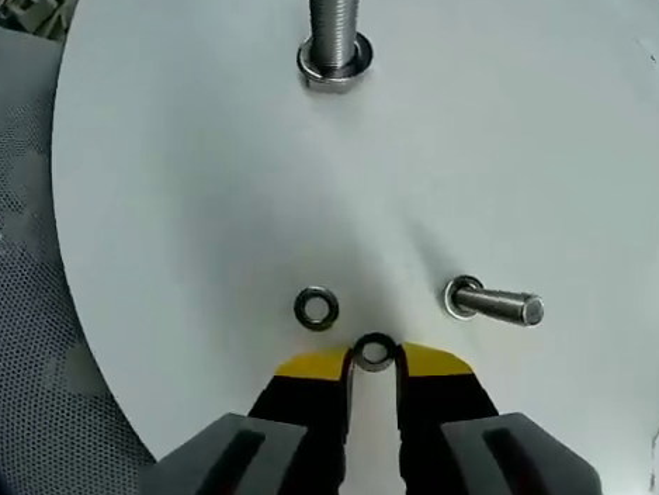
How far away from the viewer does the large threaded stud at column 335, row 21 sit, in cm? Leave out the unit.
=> 9.1
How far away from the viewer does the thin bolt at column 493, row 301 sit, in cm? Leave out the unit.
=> 8.7
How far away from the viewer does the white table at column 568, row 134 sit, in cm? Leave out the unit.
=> 12.8
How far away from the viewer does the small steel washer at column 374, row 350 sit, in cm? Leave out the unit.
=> 12.6
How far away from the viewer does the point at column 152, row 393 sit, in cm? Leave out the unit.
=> 13.0
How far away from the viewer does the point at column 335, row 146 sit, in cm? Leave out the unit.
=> 13.3
